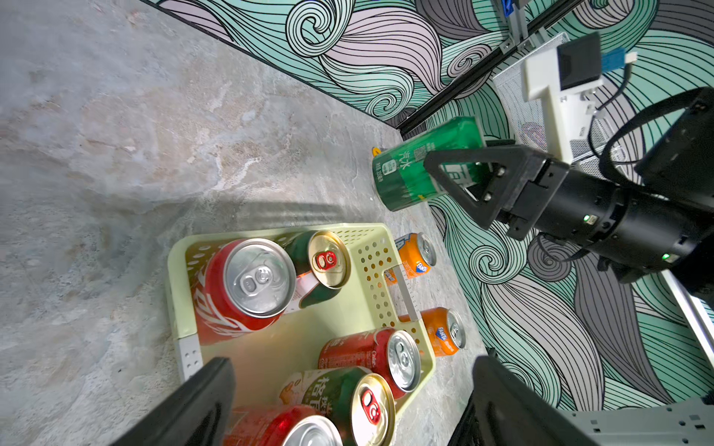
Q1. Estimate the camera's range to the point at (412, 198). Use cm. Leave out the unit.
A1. 27.2

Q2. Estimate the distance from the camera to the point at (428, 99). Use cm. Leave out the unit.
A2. 79.4

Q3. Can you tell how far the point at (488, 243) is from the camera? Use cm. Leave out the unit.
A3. 75.9

